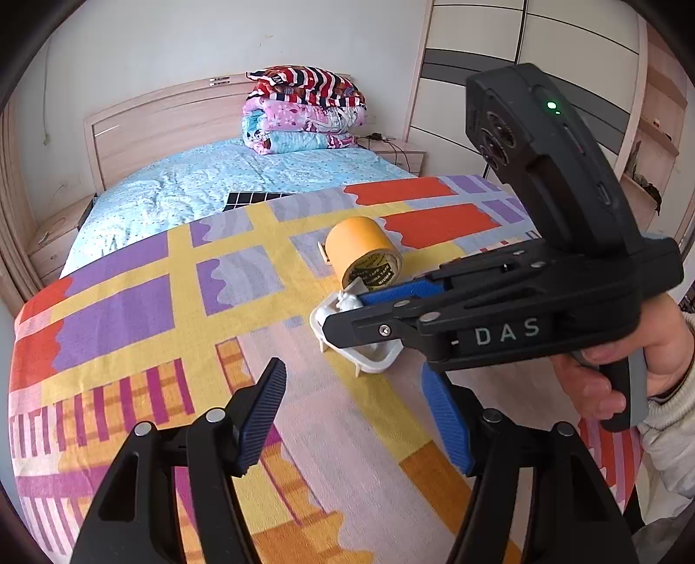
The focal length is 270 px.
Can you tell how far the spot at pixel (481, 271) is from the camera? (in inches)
5.5 inches.

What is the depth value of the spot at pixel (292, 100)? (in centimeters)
103.9 centimeters.

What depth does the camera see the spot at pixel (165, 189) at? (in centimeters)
87.3 centimeters.

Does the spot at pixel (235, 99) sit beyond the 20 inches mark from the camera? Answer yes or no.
Yes.

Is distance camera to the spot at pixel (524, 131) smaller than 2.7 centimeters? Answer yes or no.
No.

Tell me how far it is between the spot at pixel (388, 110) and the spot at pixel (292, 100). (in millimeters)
1088 millimeters.

